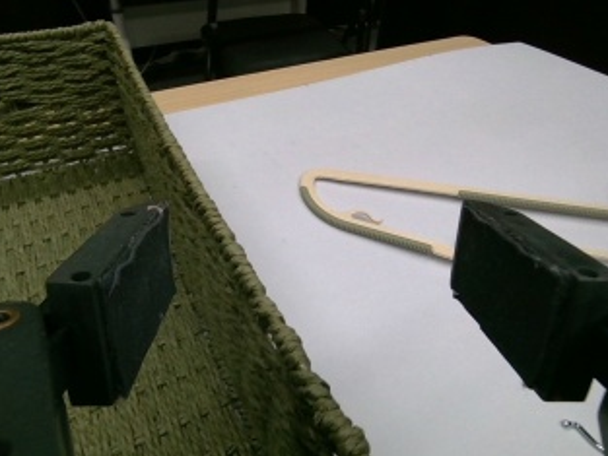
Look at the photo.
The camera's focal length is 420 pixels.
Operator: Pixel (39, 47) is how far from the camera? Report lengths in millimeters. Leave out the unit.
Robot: 301
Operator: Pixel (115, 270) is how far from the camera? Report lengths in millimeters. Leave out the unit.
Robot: 74
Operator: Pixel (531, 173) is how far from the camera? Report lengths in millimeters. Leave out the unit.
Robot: 408
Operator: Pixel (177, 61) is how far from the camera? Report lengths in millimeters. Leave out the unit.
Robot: 2021
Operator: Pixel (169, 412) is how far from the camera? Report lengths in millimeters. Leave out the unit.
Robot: 217
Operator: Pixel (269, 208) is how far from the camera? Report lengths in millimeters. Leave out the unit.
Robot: 342
